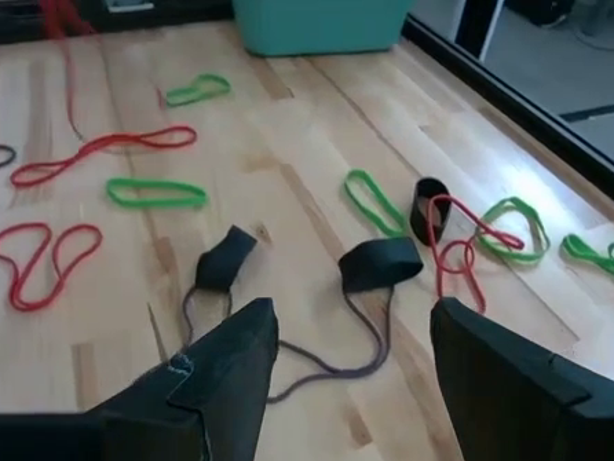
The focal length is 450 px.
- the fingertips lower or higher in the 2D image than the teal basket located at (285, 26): lower
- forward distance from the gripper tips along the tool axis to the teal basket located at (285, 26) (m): 0.412
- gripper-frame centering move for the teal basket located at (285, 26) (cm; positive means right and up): (-4.5, 10.6)
